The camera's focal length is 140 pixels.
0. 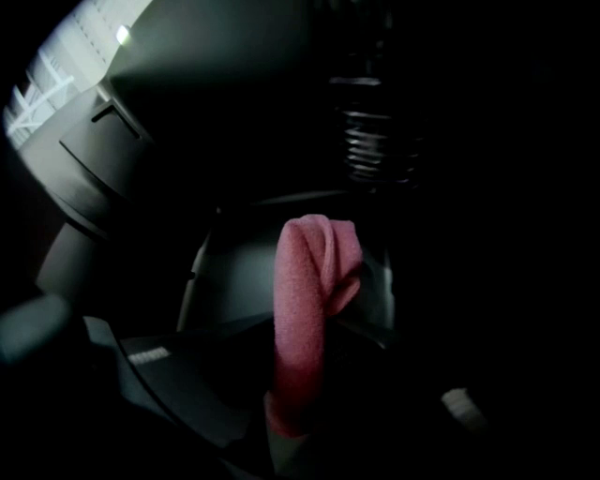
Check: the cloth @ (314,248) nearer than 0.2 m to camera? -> Yes
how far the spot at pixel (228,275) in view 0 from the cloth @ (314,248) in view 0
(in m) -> 0.140 m
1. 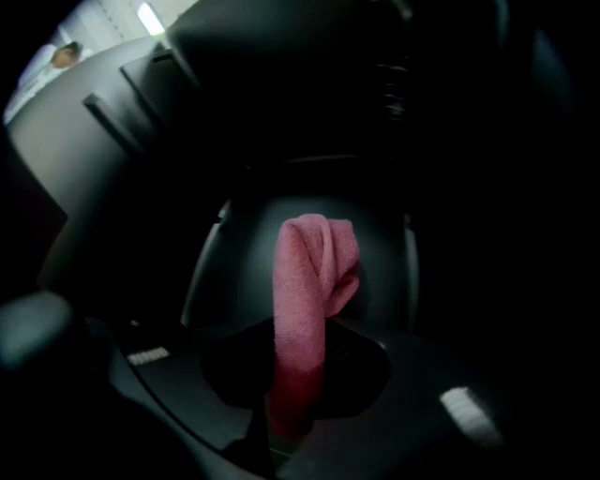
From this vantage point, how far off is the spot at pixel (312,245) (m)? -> 0.089 m
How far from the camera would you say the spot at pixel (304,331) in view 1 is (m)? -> 0.064 m
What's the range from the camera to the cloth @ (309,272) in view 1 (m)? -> 0.079 m
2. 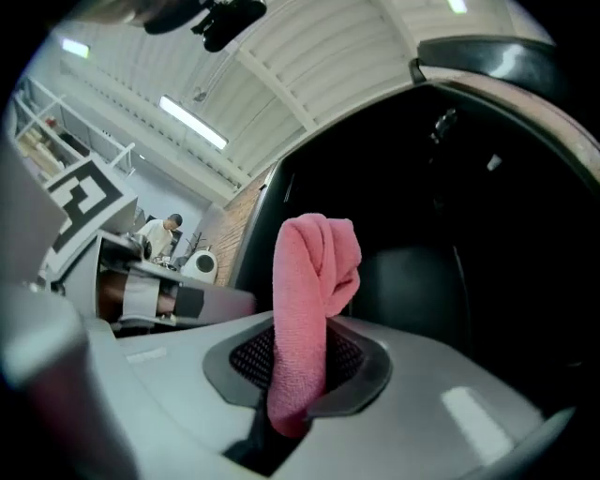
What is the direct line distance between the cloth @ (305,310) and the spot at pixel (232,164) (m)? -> 2.941 m
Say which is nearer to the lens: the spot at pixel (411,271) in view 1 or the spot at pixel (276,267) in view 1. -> The spot at pixel (276,267) in view 1
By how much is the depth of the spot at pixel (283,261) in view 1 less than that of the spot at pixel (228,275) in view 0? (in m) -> 0.093 m
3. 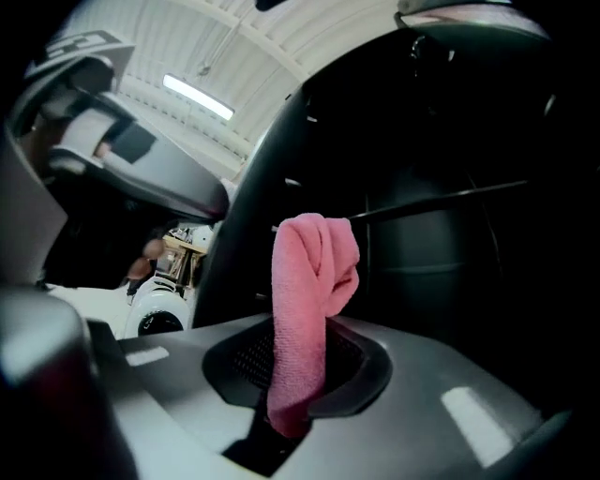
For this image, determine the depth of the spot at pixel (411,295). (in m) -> 0.224 m
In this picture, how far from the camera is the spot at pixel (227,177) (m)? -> 2.636 m
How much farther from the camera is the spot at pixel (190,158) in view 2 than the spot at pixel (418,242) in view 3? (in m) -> 1.800 m
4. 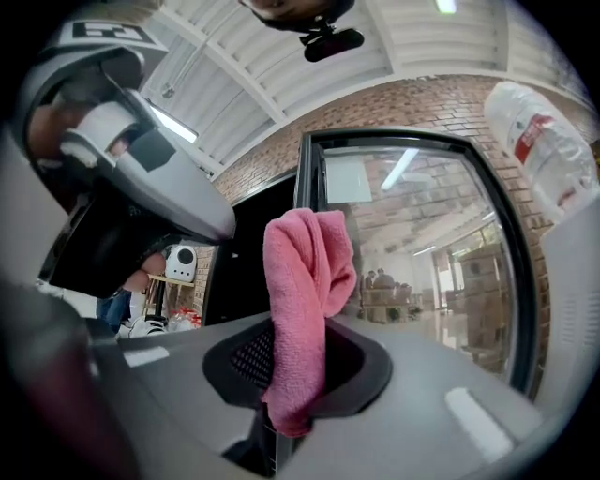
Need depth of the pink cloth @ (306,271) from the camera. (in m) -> 0.087 m
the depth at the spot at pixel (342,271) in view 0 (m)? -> 0.094 m
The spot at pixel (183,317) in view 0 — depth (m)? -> 0.160 m
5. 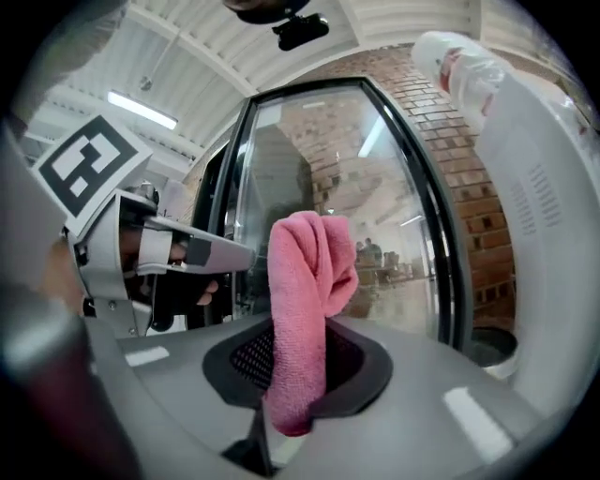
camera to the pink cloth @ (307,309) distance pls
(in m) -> 0.078 m
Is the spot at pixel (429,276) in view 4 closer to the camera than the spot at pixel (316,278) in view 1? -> No
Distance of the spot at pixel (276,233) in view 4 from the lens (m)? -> 0.094 m
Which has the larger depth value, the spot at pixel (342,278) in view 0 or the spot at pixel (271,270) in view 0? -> The spot at pixel (271,270) in view 0
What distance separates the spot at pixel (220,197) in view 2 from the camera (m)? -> 2.501 m
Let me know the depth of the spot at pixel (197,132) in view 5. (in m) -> 1.812 m
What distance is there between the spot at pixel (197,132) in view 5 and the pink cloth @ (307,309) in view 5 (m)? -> 3.231 m
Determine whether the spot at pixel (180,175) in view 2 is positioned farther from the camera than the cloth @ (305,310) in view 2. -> Yes
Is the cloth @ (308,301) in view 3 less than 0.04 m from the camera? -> No
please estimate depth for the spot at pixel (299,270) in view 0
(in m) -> 0.079 m
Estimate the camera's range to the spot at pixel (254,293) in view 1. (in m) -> 0.148 m
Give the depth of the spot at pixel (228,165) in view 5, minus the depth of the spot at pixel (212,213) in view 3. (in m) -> 0.160 m
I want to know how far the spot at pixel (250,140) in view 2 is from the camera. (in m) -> 1.887 m
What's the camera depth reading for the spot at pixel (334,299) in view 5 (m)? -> 0.096 m
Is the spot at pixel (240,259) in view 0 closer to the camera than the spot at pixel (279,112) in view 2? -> Yes
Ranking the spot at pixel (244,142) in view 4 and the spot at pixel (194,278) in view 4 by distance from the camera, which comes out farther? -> The spot at pixel (244,142) in view 4
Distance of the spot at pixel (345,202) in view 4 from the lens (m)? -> 0.194 m
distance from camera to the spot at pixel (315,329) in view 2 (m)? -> 0.070 m
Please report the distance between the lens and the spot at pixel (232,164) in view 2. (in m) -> 2.283 m
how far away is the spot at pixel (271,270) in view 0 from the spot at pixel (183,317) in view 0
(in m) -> 0.162 m
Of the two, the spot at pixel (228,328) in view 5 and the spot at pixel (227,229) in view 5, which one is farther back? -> The spot at pixel (227,229) in view 5
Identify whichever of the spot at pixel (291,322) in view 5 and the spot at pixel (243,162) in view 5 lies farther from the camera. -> The spot at pixel (243,162) in view 5
